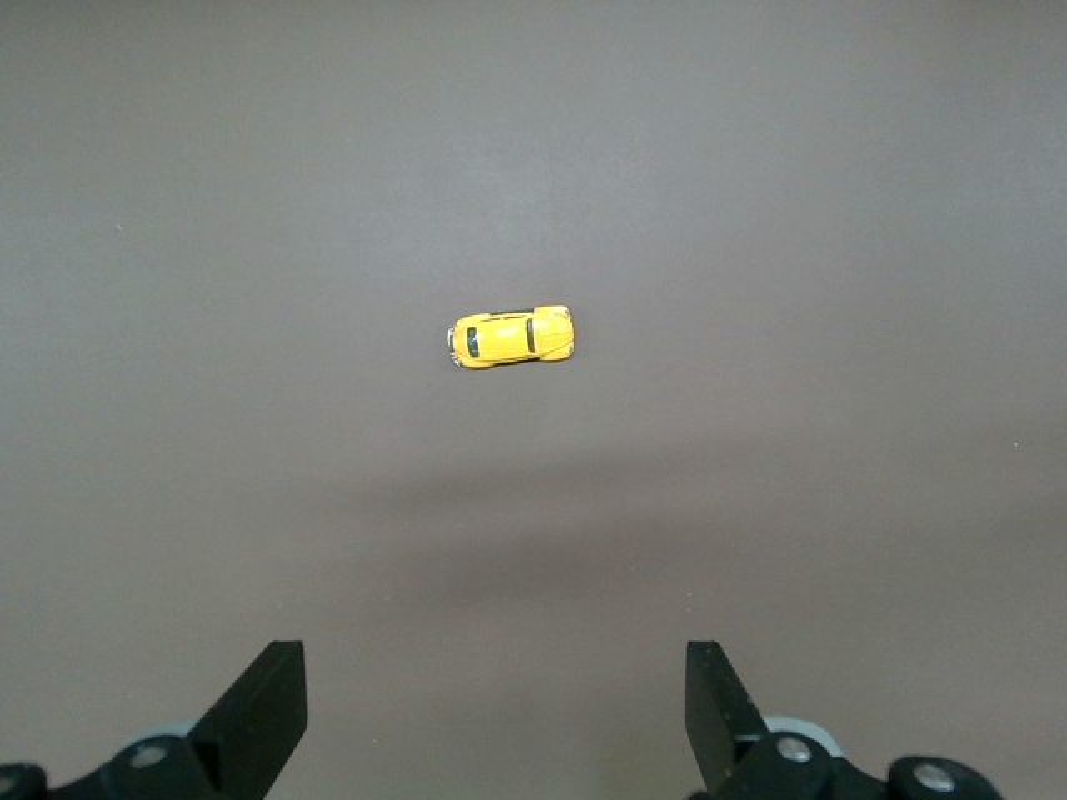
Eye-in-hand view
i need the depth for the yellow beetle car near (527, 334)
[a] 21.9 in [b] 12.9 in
a
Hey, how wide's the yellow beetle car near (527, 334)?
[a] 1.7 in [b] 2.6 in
a
